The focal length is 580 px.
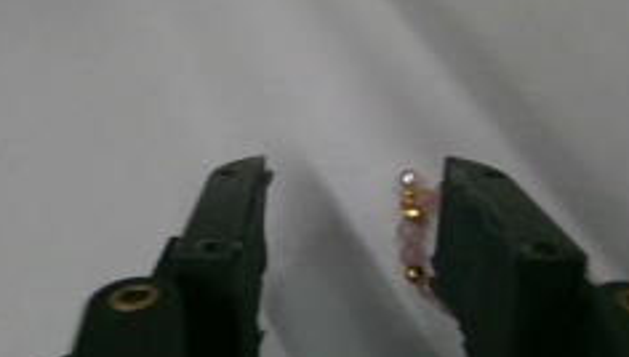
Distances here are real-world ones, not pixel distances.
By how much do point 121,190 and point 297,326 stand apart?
50 millimetres

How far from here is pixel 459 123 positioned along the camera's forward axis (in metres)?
0.133

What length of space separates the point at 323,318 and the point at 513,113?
0.206ft

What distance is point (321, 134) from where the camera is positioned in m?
0.135

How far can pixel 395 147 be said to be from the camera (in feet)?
0.433

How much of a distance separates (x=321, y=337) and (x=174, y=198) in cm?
4.4

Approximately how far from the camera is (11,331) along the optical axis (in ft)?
0.394

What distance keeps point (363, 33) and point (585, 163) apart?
5.9 centimetres

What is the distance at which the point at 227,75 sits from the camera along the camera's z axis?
5.51 inches

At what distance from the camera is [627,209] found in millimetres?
123

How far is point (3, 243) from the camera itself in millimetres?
128

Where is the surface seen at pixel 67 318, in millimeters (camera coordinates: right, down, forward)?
(-52, 29, 120)

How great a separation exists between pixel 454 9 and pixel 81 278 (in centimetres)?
10.8

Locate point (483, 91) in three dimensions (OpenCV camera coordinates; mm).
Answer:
(39, -20, 135)

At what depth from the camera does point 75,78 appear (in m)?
0.142

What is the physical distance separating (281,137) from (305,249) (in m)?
0.027

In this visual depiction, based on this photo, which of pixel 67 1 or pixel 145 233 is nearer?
pixel 145 233

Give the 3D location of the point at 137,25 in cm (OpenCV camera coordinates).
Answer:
(-4.6, -4.0, 14.6)

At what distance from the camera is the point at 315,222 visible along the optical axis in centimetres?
12.7
